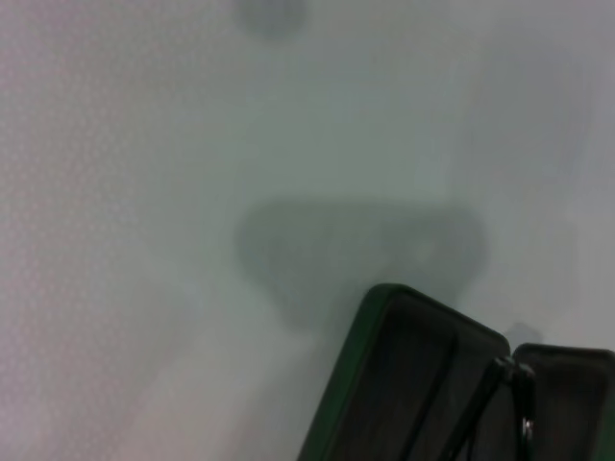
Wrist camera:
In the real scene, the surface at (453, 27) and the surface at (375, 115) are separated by 0.052 m, point to point.
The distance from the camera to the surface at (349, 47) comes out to 0.220 m.
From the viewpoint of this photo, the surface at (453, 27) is 0.239 m away.
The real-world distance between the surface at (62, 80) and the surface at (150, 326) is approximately 0.084 m.
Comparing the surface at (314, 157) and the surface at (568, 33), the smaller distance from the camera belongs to the surface at (314, 157).
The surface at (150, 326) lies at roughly 0.197 m from the camera.
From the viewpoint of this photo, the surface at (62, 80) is 0.184 m away.
